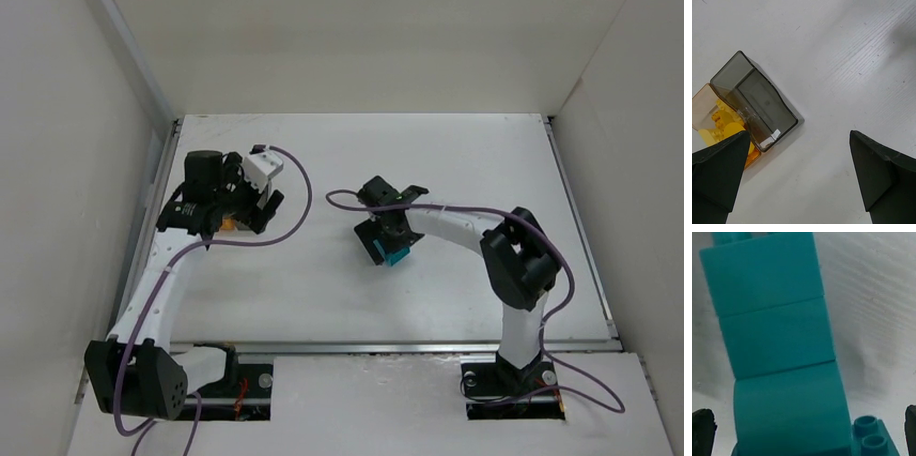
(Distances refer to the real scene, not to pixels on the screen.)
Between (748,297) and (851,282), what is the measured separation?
0.145ft

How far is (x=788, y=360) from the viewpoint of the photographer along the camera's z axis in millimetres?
120

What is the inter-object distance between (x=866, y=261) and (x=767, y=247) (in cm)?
4.2

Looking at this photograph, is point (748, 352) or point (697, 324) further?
point (697, 324)

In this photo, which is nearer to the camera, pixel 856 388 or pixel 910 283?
pixel 910 283

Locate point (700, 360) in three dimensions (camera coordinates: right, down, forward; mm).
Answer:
(-43, 7, 151)

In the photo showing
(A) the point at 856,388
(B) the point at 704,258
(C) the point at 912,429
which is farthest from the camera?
(A) the point at 856,388

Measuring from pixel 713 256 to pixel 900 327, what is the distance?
0.268 feet

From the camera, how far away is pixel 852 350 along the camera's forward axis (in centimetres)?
15.4

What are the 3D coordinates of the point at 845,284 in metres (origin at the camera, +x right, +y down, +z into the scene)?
(0.016, -0.023, 0.138)

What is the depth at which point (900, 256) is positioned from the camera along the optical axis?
13.5 centimetres

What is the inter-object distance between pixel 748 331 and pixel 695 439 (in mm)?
44

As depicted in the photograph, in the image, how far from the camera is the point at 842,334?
15.0 cm

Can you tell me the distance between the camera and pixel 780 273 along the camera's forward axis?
112mm

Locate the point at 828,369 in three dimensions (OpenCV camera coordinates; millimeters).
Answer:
(8, 9, 119)

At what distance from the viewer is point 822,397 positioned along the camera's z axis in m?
0.114

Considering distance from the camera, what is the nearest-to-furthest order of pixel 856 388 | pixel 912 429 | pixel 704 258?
pixel 704 258, pixel 912 429, pixel 856 388

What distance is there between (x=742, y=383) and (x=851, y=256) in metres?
0.061

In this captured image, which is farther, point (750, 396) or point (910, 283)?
point (910, 283)

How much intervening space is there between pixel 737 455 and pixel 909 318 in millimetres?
89

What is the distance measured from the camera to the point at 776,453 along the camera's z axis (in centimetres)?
11.5

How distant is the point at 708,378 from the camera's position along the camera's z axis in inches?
6.14

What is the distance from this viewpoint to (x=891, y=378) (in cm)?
16.4
